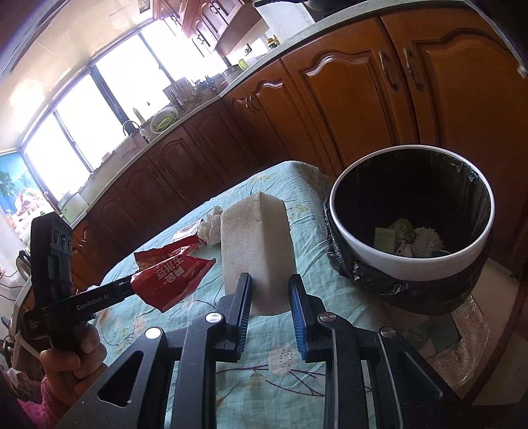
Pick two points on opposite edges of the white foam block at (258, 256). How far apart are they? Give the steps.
Actual size: about 7.5 cm
Opposite edges: (253, 194), (263, 316)
Apparent size = sqrt((263 - 253)^2 + (316 - 194)^2) = 122 px
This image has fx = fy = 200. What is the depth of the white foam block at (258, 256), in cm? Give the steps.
Depth = focal length * actual size / apparent size = 200 * 7.5 / 122 = 12.3 cm
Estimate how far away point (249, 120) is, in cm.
123.6
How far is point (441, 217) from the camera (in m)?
0.23
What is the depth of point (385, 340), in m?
0.06
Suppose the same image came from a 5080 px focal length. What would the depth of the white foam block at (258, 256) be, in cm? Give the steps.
Depth = focal length * actual size / apparent size = 5080 * 7.5 / 122 = 312.3 cm
